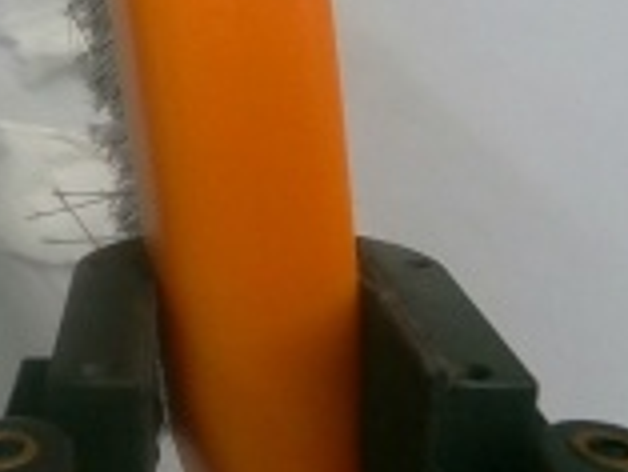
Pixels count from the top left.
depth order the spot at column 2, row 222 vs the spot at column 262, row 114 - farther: the spot at column 2, row 222
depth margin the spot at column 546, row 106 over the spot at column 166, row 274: 200 mm
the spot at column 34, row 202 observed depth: 226 mm
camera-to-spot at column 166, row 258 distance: 90 mm
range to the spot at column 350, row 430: 94 mm
